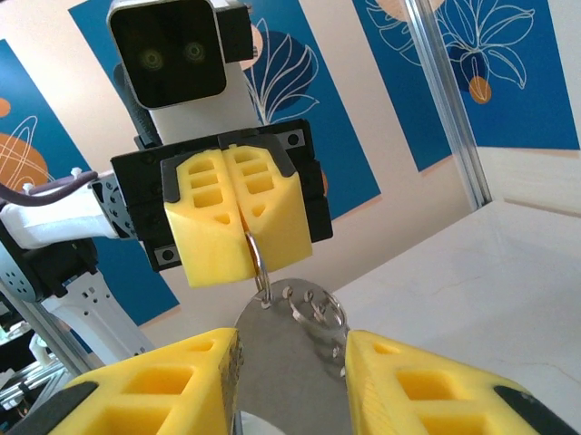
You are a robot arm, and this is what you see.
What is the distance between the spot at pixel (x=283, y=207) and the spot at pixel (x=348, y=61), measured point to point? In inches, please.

Close to 29.7 inches.

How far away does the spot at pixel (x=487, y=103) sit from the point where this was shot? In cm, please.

Around 74.8 centimetres.

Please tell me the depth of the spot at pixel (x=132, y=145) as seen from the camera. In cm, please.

Looks like 72.4 centimetres.

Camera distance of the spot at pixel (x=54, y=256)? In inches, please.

Approximately 16.6 inches.

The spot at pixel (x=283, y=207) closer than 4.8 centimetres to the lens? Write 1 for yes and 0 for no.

0

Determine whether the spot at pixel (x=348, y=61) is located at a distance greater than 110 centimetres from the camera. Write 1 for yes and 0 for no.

0

